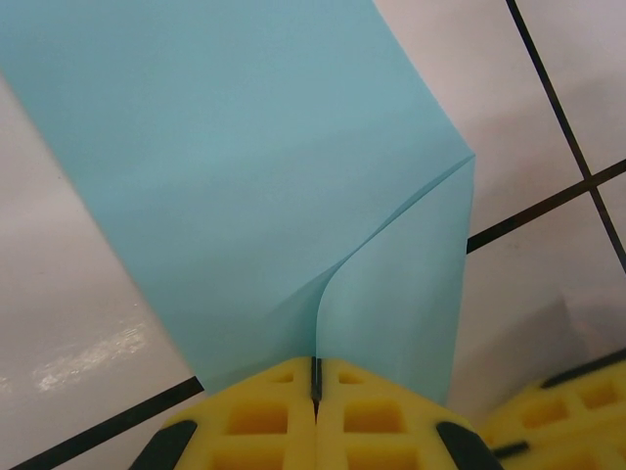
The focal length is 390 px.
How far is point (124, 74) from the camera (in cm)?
9.3
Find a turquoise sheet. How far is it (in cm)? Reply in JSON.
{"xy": [244, 176], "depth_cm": 9.8}
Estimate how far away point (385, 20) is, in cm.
11.5
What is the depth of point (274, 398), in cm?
7.2
